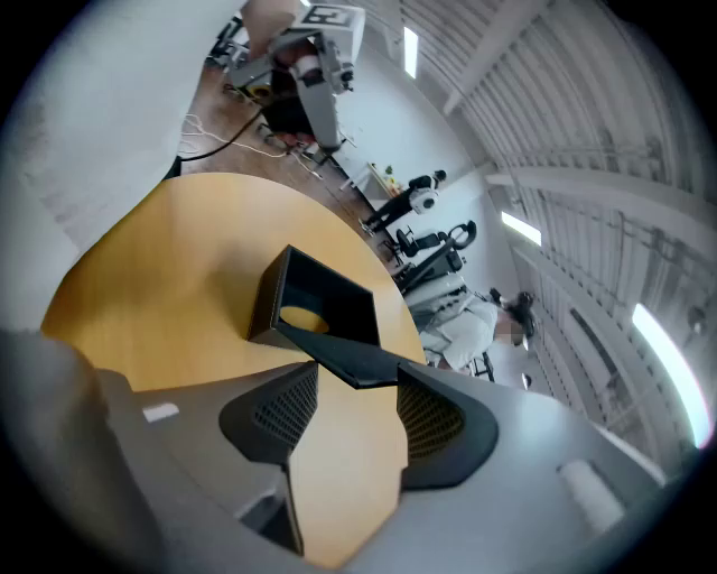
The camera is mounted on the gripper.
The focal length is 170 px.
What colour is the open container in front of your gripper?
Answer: Black
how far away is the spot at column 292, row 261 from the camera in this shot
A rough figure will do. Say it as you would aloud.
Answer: One hundred eighty-six millimetres
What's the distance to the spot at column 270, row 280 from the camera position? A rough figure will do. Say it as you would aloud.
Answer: One hundred sixty-four millimetres
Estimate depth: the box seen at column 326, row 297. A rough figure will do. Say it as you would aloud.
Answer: Two hundred sixty-seven millimetres
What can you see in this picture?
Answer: A gripper with dark textured fingertips is at the edge of an open box on a round wooden table, with another robot arm nearby and people and equipment in a large room behind.
